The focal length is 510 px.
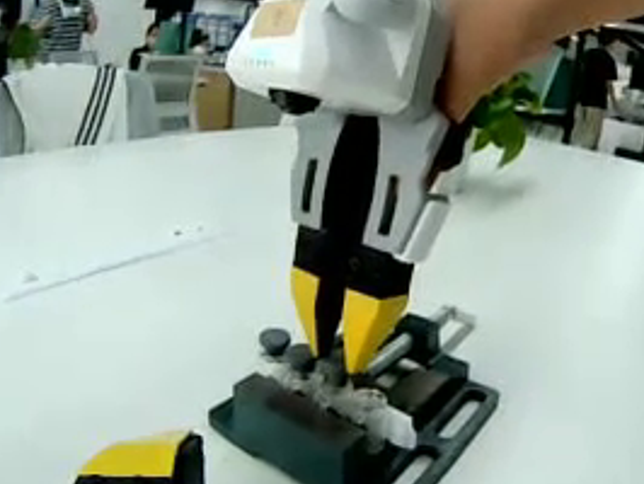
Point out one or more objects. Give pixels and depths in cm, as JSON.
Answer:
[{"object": "dark vise", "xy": [349, 441], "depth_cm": 23.7}]

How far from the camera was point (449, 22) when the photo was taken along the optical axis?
0.670 ft

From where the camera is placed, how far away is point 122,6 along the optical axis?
4.723 metres

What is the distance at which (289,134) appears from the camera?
139.6cm

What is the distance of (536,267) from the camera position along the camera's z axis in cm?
58.9

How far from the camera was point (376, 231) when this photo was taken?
9.02 inches

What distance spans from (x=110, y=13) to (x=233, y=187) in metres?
4.935

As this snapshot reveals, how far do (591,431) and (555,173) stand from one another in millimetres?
1083

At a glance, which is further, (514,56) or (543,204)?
(543,204)

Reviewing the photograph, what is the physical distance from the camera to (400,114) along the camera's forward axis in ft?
0.680

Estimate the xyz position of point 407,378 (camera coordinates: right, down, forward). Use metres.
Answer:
(0.052, 0.088, 0.318)

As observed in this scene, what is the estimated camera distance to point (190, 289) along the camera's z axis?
0.482 m

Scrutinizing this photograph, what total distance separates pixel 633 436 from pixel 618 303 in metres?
0.254

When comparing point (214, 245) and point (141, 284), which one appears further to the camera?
point (214, 245)

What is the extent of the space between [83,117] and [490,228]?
0.946 meters

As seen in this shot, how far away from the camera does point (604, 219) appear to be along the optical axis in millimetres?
846

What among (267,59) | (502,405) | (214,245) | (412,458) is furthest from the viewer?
(214,245)

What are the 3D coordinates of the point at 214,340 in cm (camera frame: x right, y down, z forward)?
(-9.0, 7.7, 40.2)
